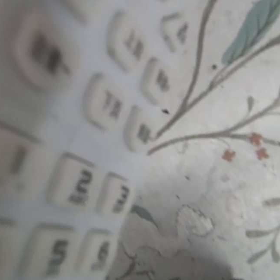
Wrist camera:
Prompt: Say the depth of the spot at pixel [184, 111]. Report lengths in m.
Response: 0.097 m.

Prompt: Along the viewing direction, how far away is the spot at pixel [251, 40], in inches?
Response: 3.8 in.

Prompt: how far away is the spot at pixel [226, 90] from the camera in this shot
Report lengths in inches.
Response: 3.9 in.

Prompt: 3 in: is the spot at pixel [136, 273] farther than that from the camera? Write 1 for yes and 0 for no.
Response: 1

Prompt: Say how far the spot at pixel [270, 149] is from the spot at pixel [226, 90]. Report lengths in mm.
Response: 22 mm.

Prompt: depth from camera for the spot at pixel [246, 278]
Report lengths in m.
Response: 0.105 m.

